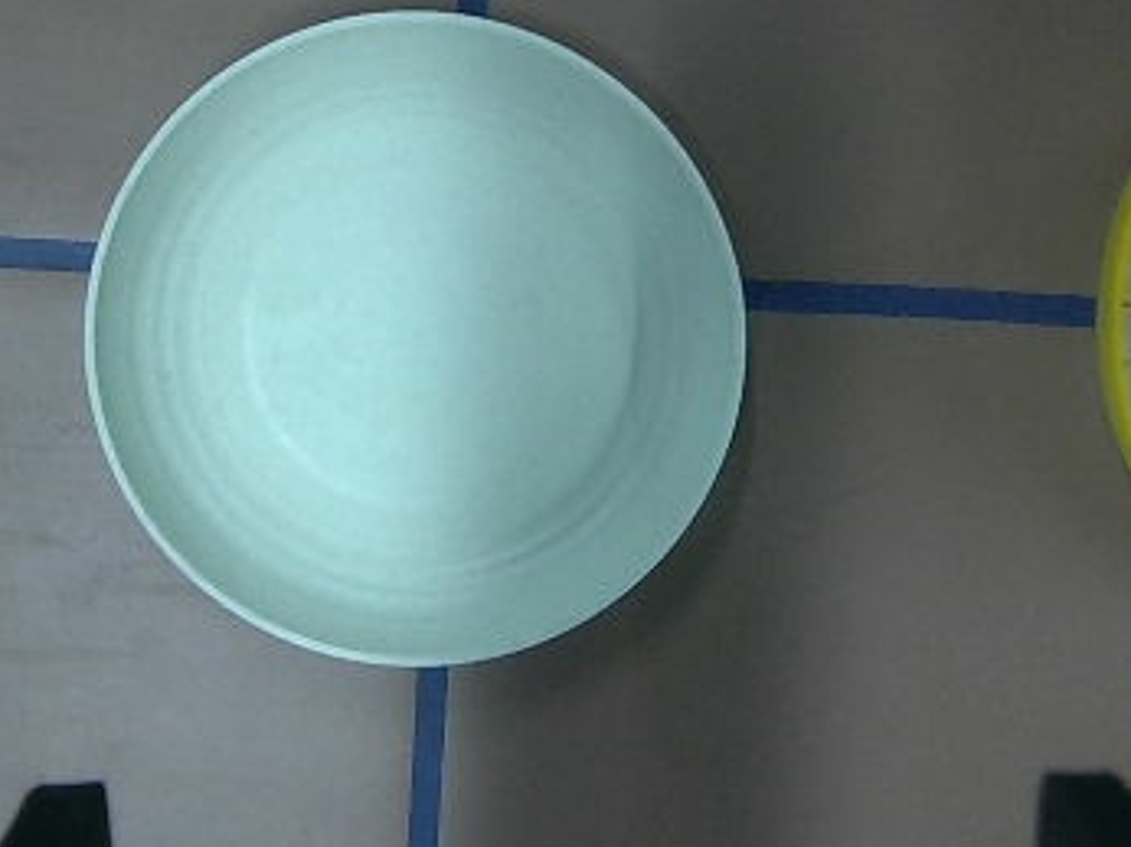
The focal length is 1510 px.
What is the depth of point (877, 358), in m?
0.483
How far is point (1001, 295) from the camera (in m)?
0.482
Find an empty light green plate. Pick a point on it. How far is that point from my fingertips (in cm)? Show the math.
Where the fingertips would meet: at (563, 813), depth ≈ 16.0 cm
Empty light green plate: at (416, 328), depth ≈ 47.9 cm
Forward = object depth - fingertip depth = 47.9 - 16.0 = 31.9 cm
Right of the fingertips ≈ -2.3 cm
Down from the fingertips ≈ -3.7 cm
Distance = √(forward² + right² + down²) = √(31.9² + (-2.3)² + (-3.7)²) = 32.2 cm
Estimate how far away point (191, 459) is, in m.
0.476
